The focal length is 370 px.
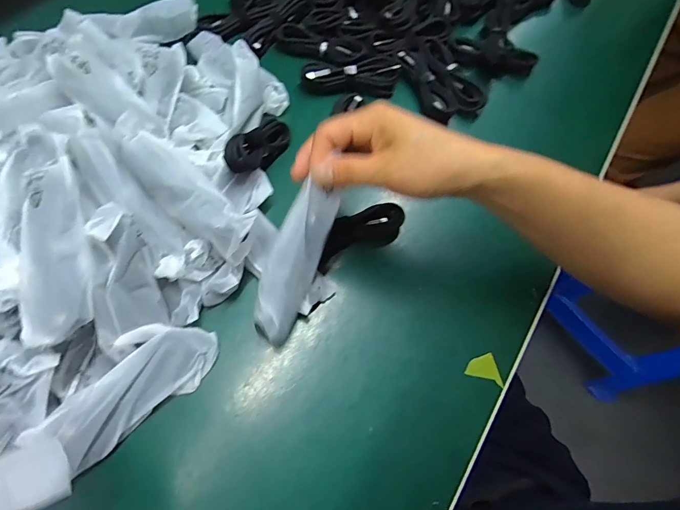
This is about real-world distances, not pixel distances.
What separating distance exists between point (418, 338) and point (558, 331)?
0.941 metres

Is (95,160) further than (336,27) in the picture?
No

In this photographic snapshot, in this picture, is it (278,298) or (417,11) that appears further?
(417,11)

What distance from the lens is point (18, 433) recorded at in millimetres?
244

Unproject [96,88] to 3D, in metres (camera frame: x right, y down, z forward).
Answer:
(-0.209, -0.143, 0.314)

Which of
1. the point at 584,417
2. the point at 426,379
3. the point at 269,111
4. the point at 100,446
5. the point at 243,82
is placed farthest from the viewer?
the point at 584,417

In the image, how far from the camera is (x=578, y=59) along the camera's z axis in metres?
0.739

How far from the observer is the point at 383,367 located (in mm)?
318

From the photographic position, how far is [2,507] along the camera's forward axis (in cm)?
16.7

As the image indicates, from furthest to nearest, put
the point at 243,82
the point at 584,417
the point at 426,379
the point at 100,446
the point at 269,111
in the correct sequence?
the point at 584,417 > the point at 269,111 > the point at 243,82 > the point at 426,379 > the point at 100,446

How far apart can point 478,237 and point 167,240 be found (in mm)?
280

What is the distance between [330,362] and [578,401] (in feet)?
3.732

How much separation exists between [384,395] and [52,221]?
27.6cm

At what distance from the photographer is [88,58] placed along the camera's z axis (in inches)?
12.92

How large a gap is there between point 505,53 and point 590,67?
409mm

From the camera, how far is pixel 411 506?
285 mm

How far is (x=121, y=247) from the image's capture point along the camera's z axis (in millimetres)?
257

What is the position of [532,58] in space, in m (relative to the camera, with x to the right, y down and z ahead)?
(0.236, -0.241, 0.461)

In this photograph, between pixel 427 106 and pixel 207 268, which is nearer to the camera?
pixel 207 268

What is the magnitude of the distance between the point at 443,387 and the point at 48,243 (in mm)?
313

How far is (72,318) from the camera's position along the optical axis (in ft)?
0.774

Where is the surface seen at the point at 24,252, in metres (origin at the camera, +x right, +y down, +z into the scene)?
(-0.208, -0.002, 0.241)

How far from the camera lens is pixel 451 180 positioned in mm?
252
